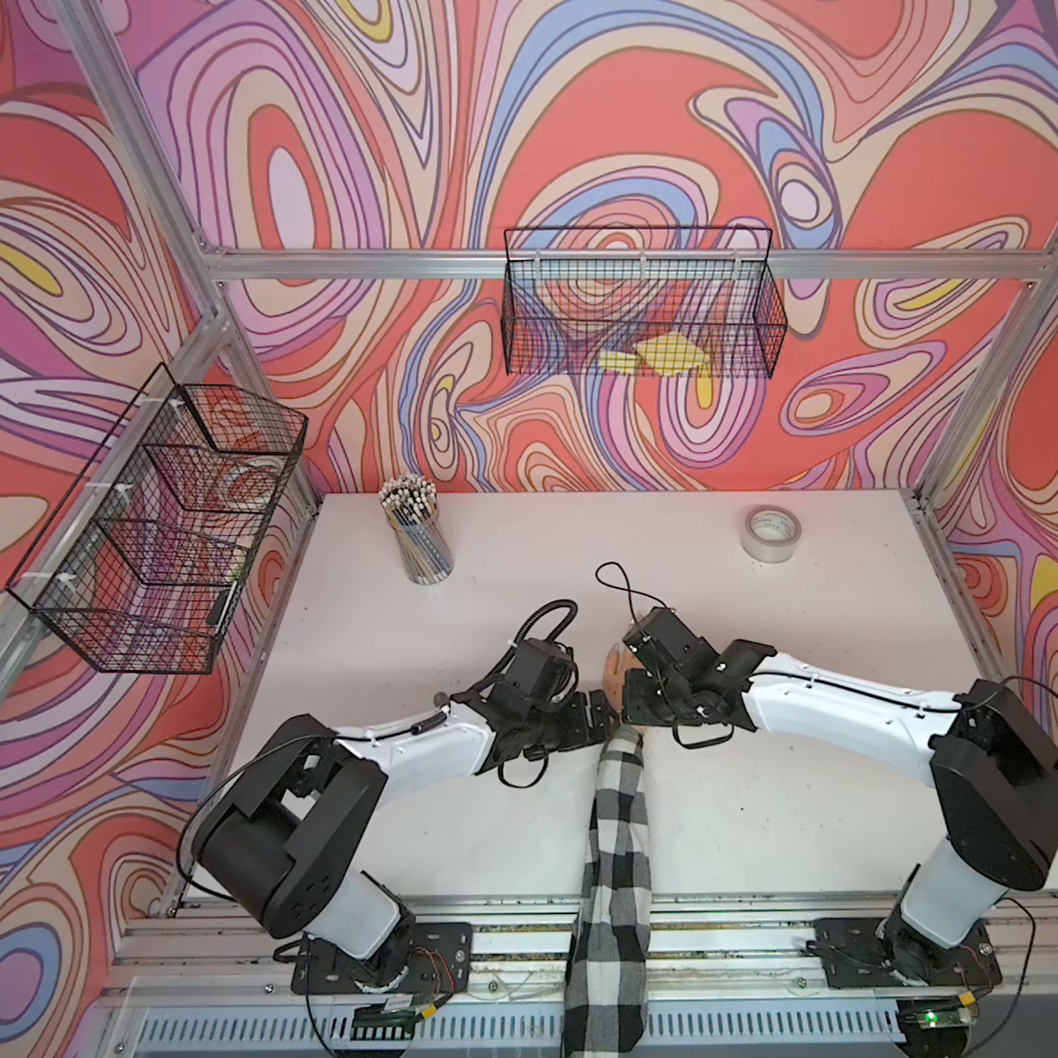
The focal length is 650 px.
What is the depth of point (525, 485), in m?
1.256
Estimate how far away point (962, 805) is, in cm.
45.8
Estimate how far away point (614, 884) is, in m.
0.752
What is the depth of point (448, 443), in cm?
118.4
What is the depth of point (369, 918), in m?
0.609
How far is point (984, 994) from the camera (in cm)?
72.0
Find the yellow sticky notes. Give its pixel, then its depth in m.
(673, 354), 0.931 m
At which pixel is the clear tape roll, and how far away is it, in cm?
(771, 533), 116.2 cm
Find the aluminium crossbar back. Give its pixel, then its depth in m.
(217, 264), 0.895 m
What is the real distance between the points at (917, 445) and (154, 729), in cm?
129.9
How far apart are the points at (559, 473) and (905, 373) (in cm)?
62.5
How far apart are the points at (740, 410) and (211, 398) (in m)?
0.840
